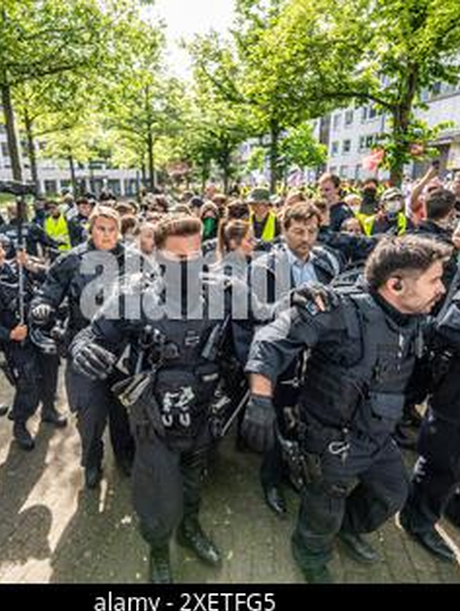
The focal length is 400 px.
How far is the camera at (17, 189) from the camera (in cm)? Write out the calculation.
Endpoints: (0, 186), (36, 191)
Real size ≈ 41.3 cm
Size in the image = √((36 − 0)² + (191 − 186)²) = 36 px
Depth = focal length × real size ÷ size in the image = 400 × 41.3 ÷ 36 = 458.9 cm
